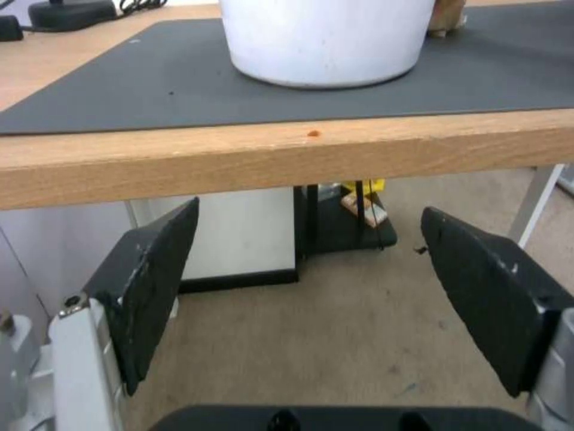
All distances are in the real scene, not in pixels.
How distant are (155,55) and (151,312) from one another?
321 mm

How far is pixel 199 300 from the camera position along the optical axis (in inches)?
43.60

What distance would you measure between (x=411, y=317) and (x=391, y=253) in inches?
10.17

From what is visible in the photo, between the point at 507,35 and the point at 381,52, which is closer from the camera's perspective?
the point at 381,52

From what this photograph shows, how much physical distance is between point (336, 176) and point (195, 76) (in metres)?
0.169

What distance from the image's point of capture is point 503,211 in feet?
4.644

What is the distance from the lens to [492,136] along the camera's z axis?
0.187 metres

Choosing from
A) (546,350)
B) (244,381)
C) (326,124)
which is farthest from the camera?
(244,381)

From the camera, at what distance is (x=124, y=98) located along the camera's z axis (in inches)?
9.62

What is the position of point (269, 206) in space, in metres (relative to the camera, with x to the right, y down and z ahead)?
(-0.058, -0.029, 1.015)

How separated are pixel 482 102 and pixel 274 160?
160mm

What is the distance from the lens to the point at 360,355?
92.0cm

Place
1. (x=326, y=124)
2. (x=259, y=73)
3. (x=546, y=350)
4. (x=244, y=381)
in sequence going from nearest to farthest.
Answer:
1. (x=546, y=350)
2. (x=326, y=124)
3. (x=259, y=73)
4. (x=244, y=381)

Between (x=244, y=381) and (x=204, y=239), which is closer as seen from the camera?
(x=244, y=381)

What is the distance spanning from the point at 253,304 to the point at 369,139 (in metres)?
0.953

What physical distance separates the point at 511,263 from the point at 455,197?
1.610 m

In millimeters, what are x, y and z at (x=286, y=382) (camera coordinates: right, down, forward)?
(2, 370, 876)

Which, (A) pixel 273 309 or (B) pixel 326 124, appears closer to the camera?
(B) pixel 326 124

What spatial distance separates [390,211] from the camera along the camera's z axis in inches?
55.21

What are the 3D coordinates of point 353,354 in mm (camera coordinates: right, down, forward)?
(211, 322, 924)

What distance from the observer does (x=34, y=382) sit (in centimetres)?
7.1

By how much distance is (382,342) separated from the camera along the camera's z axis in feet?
3.099

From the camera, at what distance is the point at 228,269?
43.89 inches
